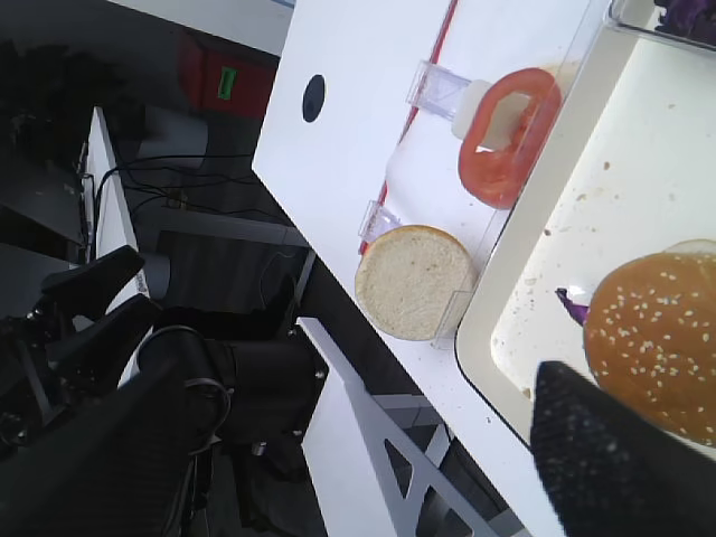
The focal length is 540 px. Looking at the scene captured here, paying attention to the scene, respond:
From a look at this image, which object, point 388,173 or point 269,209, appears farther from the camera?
point 269,209

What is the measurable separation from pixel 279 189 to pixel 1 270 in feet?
2.002

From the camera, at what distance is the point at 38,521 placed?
6.7 cm

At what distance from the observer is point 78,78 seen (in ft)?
9.816

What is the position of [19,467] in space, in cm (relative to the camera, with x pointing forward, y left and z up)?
(7.7, 4.8, -3.0)

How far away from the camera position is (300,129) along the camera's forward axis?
69.6cm

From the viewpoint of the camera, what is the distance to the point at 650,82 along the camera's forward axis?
30.5cm

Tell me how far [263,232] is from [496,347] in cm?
170.5

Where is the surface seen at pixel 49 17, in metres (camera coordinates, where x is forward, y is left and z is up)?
(2.831, 1.602, 1.206)

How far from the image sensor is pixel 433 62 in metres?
0.477

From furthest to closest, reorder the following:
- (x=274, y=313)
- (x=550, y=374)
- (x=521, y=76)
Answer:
(x=274, y=313) → (x=521, y=76) → (x=550, y=374)

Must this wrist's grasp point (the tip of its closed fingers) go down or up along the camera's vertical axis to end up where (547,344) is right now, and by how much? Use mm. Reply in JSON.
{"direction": "down", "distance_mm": 25}

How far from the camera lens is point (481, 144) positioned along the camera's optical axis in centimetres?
35.5

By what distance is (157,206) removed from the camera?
6.070 feet

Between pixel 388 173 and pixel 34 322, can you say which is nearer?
pixel 34 322

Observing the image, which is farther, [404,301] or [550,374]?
[404,301]

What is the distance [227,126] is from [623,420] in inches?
131.75

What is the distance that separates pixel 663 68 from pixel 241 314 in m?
2.006

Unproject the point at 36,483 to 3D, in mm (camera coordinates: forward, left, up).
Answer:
(72, 42, -30)

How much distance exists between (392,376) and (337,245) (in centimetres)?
115.7

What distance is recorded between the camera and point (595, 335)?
0.252m

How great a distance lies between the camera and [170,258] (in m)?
3.835

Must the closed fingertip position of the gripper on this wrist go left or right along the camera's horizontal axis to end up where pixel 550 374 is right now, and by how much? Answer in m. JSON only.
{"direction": "right", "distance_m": 0.038}

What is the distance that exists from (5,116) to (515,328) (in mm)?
3263

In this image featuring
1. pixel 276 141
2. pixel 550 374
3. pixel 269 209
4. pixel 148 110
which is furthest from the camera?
pixel 148 110

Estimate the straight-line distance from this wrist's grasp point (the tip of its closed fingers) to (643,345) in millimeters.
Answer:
163

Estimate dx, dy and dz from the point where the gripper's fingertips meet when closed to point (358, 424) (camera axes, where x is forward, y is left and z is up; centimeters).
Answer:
(38.3, 0.2, -12.6)
